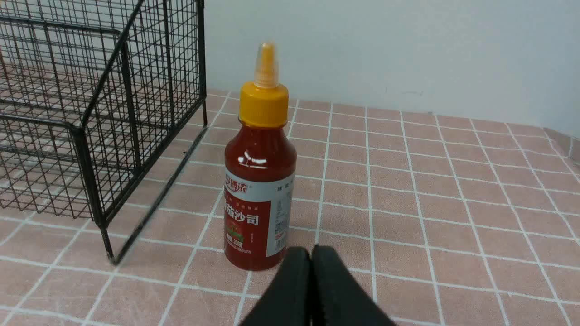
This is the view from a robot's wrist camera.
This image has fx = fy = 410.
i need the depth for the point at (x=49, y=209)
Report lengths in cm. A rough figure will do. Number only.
37

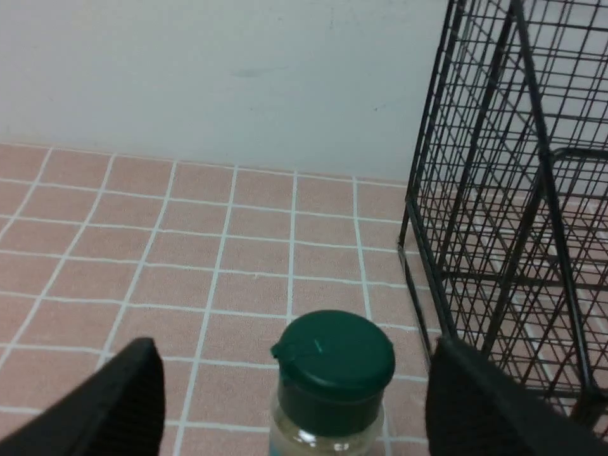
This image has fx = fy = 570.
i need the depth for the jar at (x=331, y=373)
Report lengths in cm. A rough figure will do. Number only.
17

